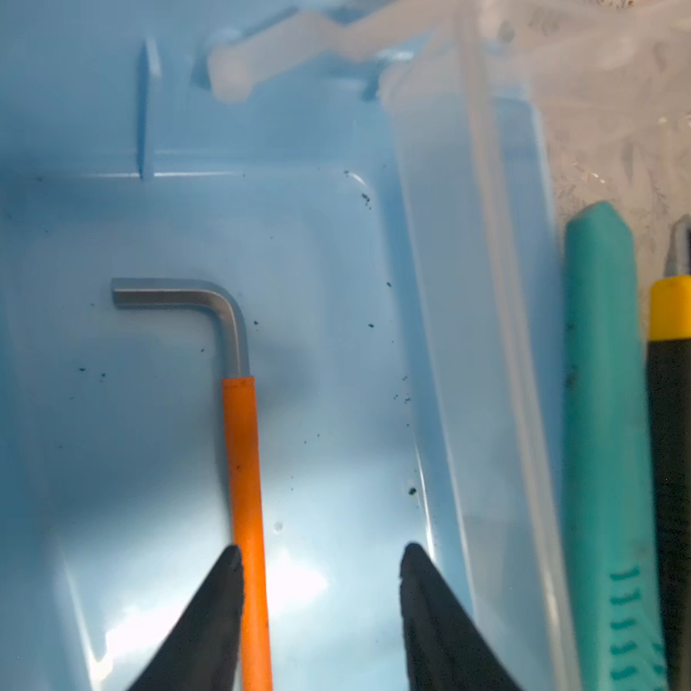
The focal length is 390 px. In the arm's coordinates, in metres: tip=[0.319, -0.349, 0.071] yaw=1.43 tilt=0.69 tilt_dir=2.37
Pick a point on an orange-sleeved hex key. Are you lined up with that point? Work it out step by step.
Orange-sleeved hex key: at (137, 293)
Spot straight below the gripper: (258, 511)
Offset right in the image ~ -0.040 m
Offset up in the image ~ 0.070 m
Image right, in the arm's axes = (cos(yaw), sin(yaw)) = (cos(1.43), sin(1.43)) = (0.140, 0.990)
Image up, in the arm's axes = (-sin(yaw), cos(yaw)) = (-0.990, 0.140)
Move = offset right * image right + offset up * image up = -0.040 * (0.140, 0.990) + 0.070 * (-0.990, 0.140) = (-0.075, -0.030) m
New position = tip + move = (0.319, -0.349) + (-0.075, -0.030) = (0.244, -0.379) m
Distance to move = sqrt((-0.075)**2 + (-0.030)**2) = 0.081 m
Lined up (within 0.02 m)? 0.081 >= 0.02, so no
